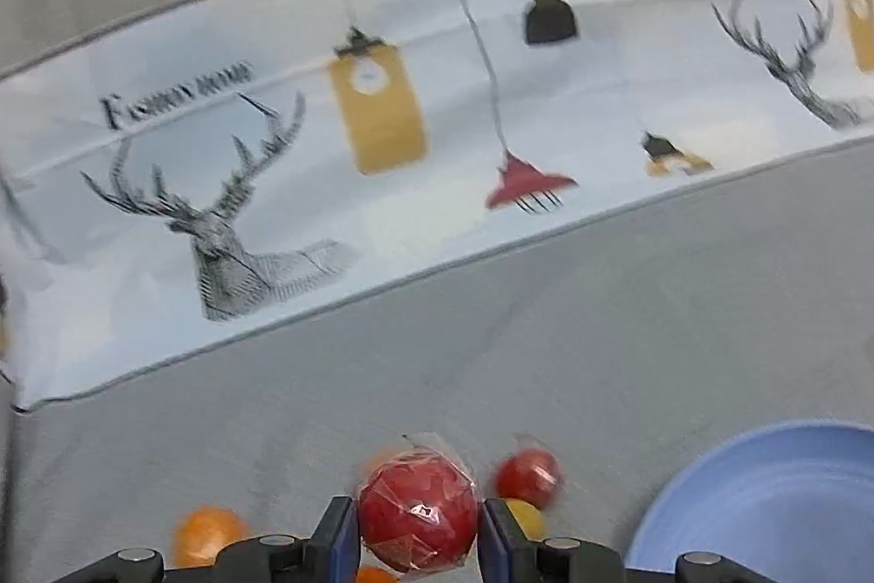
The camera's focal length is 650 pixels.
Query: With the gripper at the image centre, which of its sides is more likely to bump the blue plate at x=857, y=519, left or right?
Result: Right
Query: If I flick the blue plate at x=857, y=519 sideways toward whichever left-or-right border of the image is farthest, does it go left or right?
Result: Left
